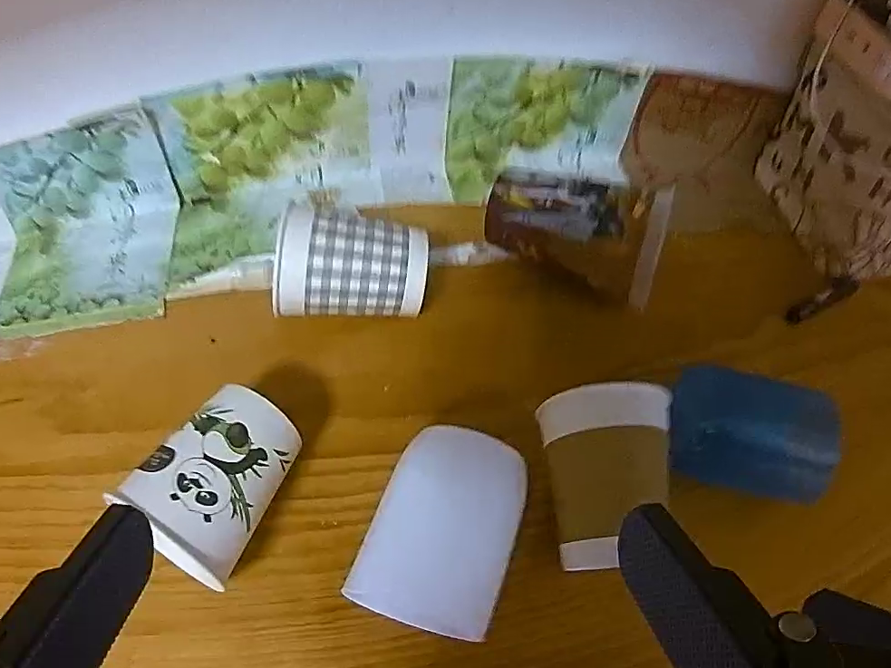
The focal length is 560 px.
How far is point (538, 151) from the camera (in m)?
0.421
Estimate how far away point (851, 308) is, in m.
0.357
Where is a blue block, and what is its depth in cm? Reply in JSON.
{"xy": [755, 434], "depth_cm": 25.0}
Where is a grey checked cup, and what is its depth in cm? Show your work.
Pixel: (351, 273)
Edges: (272, 259), (429, 271)
Size in the image = sqrt((429 - 272)**2 + (271 - 259)**2) = 157 px
Actual size ~ 8.8 cm
Depth = focal length * actual size / size in the image = 560 * 8.8 / 157 = 31.4 cm
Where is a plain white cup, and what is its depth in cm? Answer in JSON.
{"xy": [437, 533], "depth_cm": 23.1}
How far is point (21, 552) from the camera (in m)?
0.268
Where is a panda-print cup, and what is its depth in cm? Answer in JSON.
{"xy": [205, 478], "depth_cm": 23.3}
